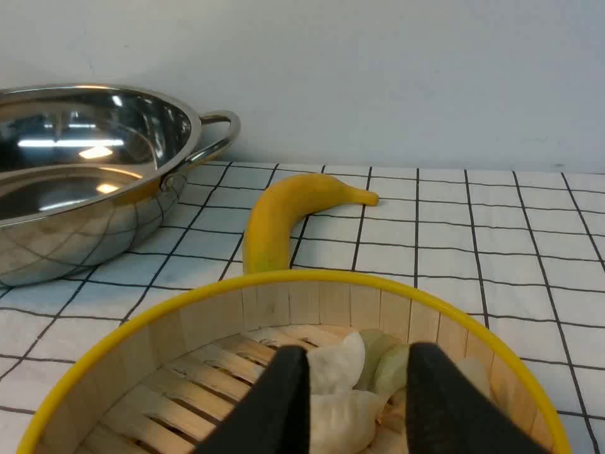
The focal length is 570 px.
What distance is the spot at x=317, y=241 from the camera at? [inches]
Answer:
I'd say 18.8 inches.
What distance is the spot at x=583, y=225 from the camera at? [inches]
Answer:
I'd say 19.1 inches.
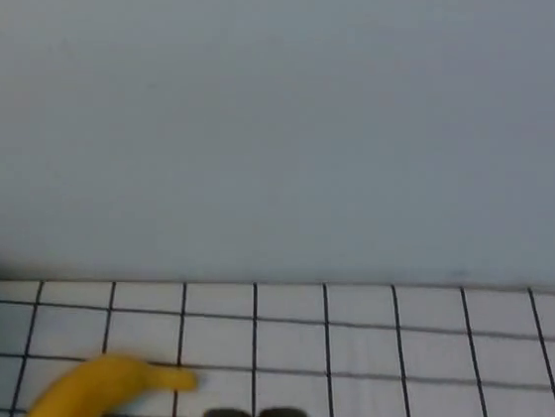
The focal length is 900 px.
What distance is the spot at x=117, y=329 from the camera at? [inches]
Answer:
I'd say 23.0 inches.
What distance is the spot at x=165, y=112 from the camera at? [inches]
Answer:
I'd say 19.8 inches.
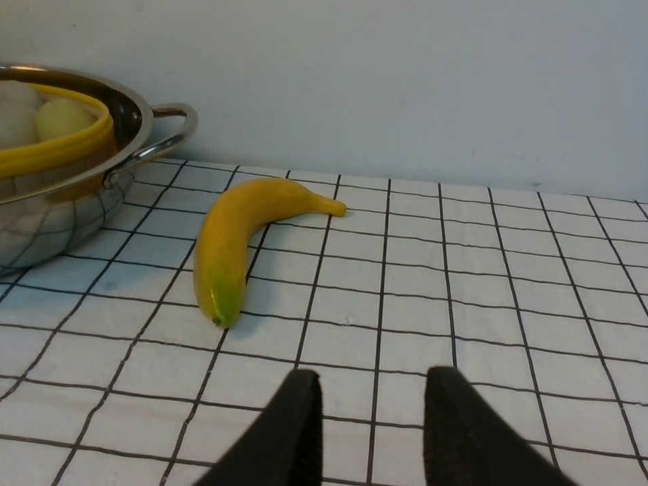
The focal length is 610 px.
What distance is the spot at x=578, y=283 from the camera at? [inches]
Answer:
I'd say 18.0 inches.
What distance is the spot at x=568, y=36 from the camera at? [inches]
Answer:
I'd say 20.2 inches.
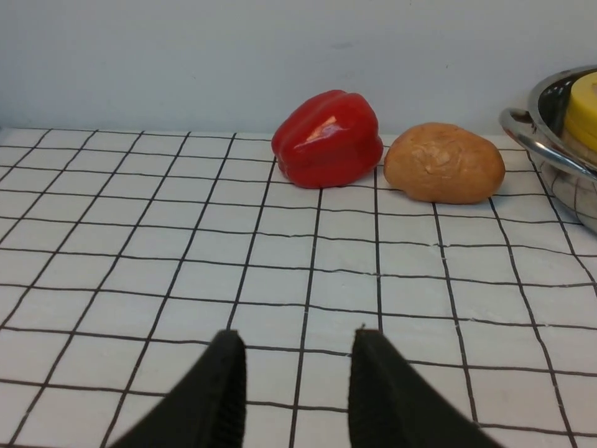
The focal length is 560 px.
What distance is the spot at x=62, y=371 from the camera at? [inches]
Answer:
I'd say 12.5 inches.
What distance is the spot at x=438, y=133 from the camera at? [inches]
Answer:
I'd say 17.6 inches.
